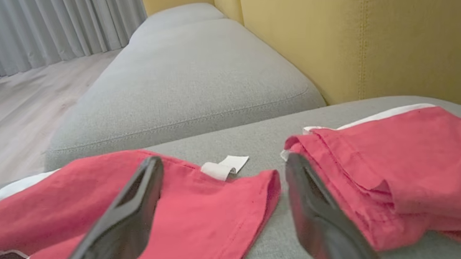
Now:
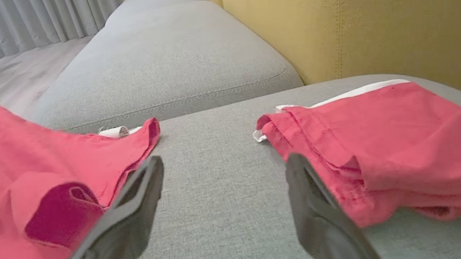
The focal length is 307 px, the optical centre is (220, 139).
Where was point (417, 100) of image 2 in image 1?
[444, 125]
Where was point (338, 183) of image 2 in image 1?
[367, 205]
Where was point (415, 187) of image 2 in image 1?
[444, 211]
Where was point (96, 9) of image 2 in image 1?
[120, 25]
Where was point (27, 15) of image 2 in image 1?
[54, 30]
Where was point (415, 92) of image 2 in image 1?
[441, 116]
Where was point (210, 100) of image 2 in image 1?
[234, 117]
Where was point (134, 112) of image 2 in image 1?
[160, 127]
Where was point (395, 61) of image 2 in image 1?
[419, 82]
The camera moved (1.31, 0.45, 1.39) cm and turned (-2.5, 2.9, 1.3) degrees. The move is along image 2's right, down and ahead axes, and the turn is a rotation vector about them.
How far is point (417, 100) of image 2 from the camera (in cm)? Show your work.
Same point in image 1: (444, 125)
Lens distortion: small
With the camera's turn undone = (444, 125) rotated by (2.5, -2.9, -1.3) degrees = (421, 108)
Disparity in y = 108 - 100 = 8 px, too small to triangulate
Depth ≈ 26.9 cm
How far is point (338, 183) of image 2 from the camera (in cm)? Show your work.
Same point in image 1: (367, 205)
Lens distortion: small
With the camera's turn undone = (367, 205) rotated by (2.5, -2.9, -1.3) degrees = (349, 187)
Disparity in x = 349 - 338 = 11 px
Pixels from centre = 349 - 220 = 129 px
Depth = (focal length × move right - pixels from centre × move ahead) / disparity = (307 × 1.31 - 129 × 1.39) / 11 = (402.17 - 179.31) / 11 = 222.86 / 11 = 20.3 cm
